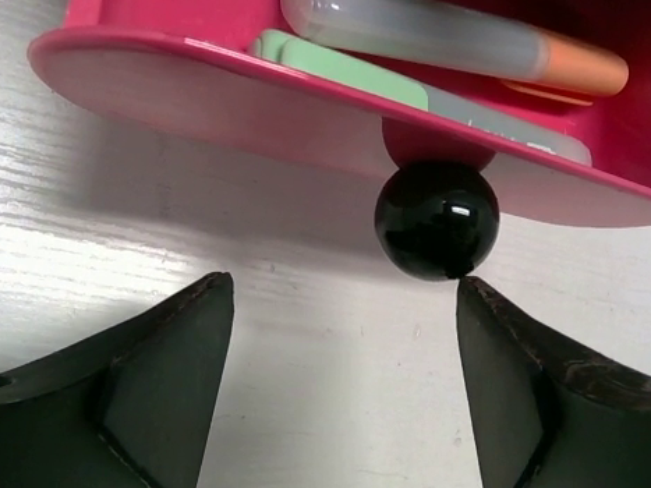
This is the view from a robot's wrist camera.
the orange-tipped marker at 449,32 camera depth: 0.144 m
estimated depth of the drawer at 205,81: 0.097 m
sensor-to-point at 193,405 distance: 0.120 m
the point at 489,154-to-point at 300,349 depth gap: 0.095 m
